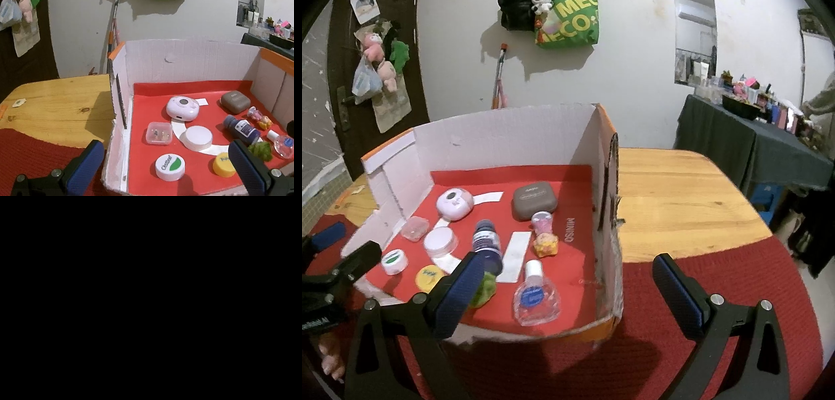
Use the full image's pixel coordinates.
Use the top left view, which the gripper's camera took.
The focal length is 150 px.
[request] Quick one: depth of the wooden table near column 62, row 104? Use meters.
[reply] 0.274 meters.
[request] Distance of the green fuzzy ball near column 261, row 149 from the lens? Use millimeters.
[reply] 146 millimeters.
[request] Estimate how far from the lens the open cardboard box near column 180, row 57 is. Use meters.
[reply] 0.264 meters.
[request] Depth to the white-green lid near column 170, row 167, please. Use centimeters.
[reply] 14.3 centimeters.
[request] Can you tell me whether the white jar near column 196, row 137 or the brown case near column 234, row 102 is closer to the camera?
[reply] The white jar.
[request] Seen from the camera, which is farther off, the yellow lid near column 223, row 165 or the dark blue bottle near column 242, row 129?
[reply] The dark blue bottle.
